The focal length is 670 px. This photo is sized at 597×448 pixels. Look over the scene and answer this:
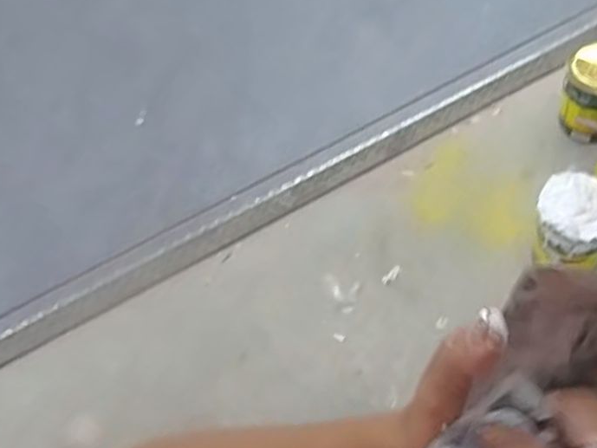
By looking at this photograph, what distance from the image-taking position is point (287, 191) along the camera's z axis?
70.15 inches

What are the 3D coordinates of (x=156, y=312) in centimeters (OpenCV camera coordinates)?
(-34.0, 21.8, 173.2)

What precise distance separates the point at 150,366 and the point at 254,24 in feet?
3.307

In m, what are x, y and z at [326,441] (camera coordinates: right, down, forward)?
(0.015, 0.114, 0.355)

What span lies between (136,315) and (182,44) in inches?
32.51

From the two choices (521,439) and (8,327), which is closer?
(521,439)

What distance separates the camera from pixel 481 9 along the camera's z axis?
2.019m

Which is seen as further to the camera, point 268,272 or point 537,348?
point 268,272

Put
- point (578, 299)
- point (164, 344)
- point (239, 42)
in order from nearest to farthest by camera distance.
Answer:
point (578, 299) → point (164, 344) → point (239, 42)

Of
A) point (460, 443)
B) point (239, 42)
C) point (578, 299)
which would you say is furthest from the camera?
point (239, 42)

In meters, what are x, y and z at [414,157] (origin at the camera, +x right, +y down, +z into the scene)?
(0.318, -0.183, 1.810)

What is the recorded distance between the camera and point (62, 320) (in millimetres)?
1761

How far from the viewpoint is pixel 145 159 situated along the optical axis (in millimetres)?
1942

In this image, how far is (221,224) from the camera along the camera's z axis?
1.774 metres

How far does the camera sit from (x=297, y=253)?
172.8cm

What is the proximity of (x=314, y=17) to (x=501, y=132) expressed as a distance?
2.195ft

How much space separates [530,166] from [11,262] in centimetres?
154.2

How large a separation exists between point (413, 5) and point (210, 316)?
112.9 centimetres

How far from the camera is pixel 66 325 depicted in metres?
1.760

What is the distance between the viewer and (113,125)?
6.711ft

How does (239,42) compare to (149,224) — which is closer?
(149,224)

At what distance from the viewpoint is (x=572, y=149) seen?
1696mm

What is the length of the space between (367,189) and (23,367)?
0.944 m
